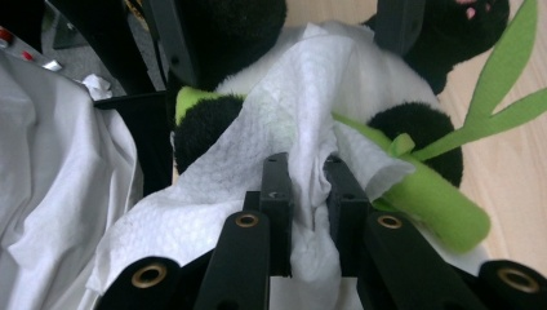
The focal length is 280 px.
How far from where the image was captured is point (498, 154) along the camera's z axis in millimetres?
199

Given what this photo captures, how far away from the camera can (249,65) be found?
0.12 m

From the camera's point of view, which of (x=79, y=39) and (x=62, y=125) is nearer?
(x=62, y=125)

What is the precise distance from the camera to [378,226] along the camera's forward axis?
0.211ft

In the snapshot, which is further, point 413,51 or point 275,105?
point 413,51

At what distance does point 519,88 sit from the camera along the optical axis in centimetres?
21.4

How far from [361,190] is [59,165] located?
11.55 inches

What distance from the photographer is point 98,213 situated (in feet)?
0.86

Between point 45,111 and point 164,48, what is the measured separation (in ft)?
0.85

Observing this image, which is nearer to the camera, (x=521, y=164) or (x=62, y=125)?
(x=521, y=164)

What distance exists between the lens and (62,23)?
115.6cm

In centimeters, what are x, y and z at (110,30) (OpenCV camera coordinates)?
(-22.5, -17.2, 38.4)

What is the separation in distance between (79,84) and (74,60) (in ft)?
3.33

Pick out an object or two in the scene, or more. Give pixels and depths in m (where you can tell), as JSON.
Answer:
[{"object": "green bamboo stick", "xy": [437, 209]}, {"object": "white wipe", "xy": [258, 160], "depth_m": 0.095}]

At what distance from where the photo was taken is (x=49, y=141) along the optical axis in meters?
0.27

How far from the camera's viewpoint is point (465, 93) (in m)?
0.22

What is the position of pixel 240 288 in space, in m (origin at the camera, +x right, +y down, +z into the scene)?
(-0.006, 0.023, 0.047)

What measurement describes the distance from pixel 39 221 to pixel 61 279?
0.05 m
